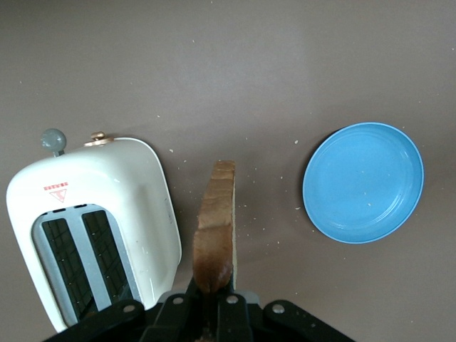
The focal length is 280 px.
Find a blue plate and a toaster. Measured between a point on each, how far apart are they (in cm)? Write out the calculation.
Blue plate: at (363, 183), depth: about 45.3 cm
Toaster: at (90, 211), depth: about 29.8 cm
Offset in the image plane: about 37.2 cm
Depth offset = 45.3 - 29.8 = 15.5 cm
Total distance = sqrt(offset in the image plane^2 + depth offset^2) = sqrt(37.2^2 + 15.5^2) = 40.3 cm
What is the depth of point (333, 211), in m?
0.458
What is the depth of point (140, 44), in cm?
39.2
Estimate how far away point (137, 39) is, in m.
0.391
